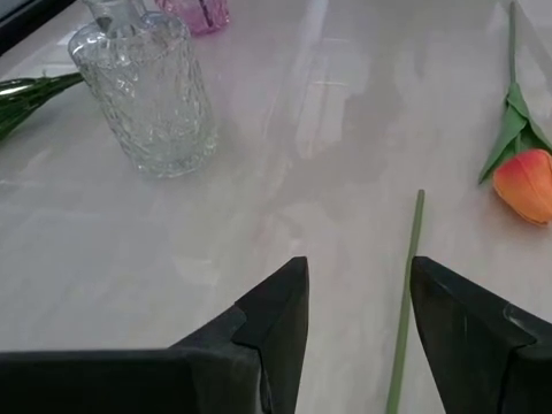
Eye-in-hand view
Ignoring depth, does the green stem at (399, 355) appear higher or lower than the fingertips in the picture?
In the picture, the green stem at (399, 355) appears lower than the fingertips.
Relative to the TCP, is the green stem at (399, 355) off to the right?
Yes
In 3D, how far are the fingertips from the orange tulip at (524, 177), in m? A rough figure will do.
Straight-line range from the fingertips to the orange tulip at (524, 177): 0.15 metres.
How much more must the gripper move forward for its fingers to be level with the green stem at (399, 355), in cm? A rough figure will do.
To be level with the green stem at (399, 355), the gripper must still advance 4 centimetres.
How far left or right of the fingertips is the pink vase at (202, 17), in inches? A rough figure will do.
Measured sideways from the fingers, the position of the pink vase at (202, 17) is 5 inches to the left.
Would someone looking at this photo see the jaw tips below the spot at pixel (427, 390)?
No.
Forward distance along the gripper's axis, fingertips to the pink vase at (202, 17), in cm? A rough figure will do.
The axial distance from the jaws to the pink vase at (202, 17) is 33 centimetres.
